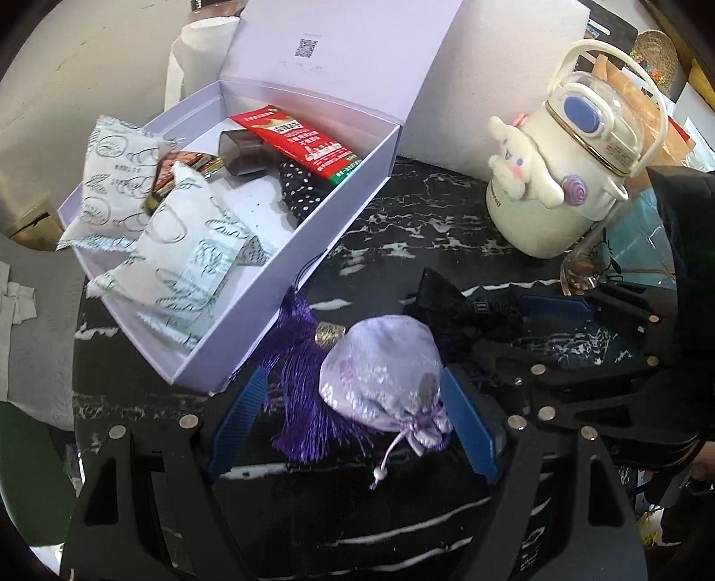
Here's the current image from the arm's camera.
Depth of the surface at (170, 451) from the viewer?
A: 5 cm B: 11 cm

A

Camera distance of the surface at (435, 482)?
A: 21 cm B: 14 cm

B

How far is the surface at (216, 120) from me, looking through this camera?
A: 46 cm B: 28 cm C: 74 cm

B

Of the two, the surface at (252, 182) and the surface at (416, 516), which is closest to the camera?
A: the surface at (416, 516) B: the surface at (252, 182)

A

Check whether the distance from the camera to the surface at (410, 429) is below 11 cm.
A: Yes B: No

B

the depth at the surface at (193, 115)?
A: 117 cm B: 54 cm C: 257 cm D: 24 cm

D

